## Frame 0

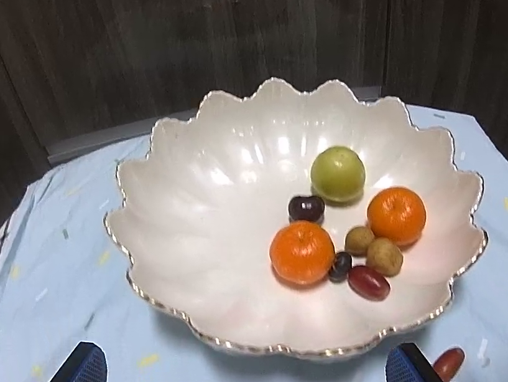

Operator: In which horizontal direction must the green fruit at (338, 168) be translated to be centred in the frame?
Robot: left
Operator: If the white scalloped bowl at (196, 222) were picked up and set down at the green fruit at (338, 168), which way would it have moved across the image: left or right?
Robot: right
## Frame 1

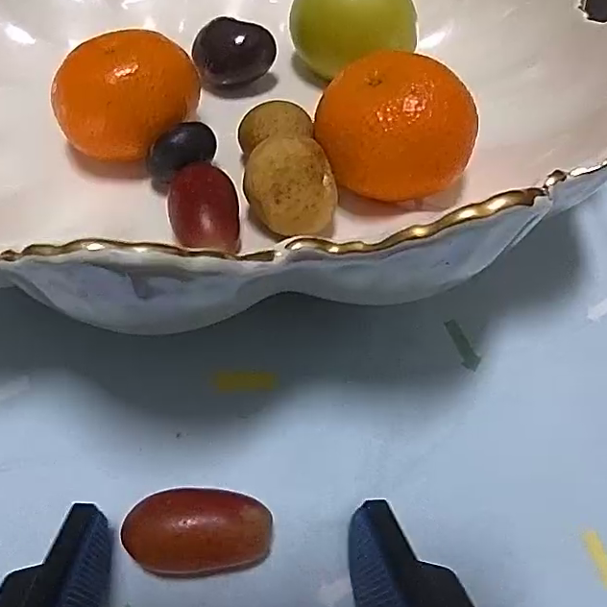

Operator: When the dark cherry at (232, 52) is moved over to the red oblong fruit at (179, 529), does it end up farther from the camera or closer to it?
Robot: closer
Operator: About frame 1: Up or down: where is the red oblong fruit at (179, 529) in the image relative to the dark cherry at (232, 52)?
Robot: down
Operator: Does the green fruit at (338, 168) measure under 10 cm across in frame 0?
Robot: yes
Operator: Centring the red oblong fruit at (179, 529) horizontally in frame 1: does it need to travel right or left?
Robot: right
